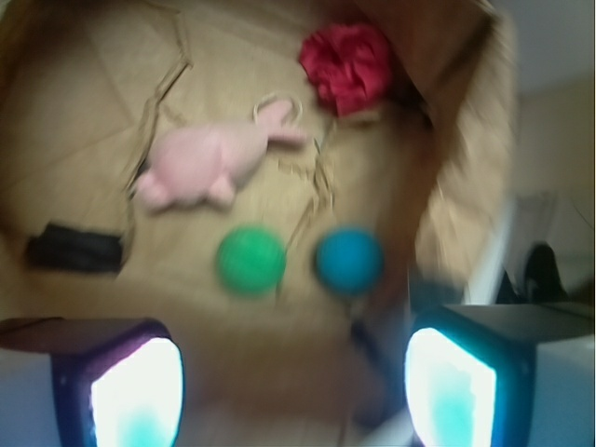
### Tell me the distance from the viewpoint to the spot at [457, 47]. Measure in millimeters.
Around 125 millimeters.

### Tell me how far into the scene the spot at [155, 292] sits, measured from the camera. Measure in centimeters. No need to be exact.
Around 19 centimeters.

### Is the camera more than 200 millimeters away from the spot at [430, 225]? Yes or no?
No.

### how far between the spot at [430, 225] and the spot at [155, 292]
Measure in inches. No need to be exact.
Around 6 inches.

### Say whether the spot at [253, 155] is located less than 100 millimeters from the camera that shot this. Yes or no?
No.

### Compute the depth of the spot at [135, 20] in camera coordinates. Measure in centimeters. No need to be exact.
Around 18 centimeters.

